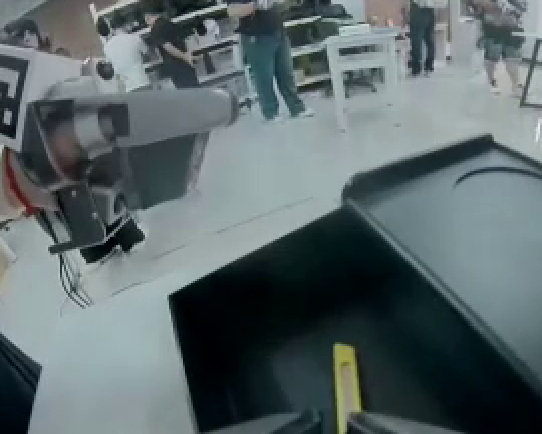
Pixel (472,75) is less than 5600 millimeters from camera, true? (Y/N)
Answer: Y
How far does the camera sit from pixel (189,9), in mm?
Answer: 3735 millimeters
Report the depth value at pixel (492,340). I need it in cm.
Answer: 9.3 centimeters
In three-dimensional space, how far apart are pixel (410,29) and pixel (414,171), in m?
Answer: 4.779 meters
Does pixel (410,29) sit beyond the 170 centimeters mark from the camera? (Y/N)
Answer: Y
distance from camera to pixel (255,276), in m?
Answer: 0.195 meters
